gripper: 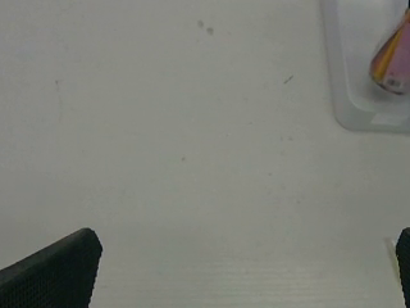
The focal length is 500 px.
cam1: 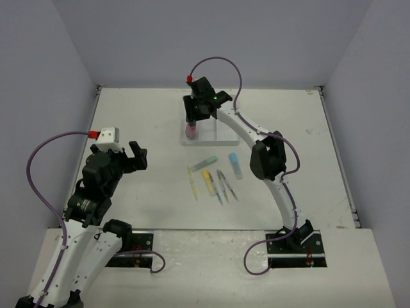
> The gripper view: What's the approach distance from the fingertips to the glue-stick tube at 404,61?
Around 26.3 cm forward.
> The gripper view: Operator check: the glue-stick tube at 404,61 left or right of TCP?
Right, no doubt.
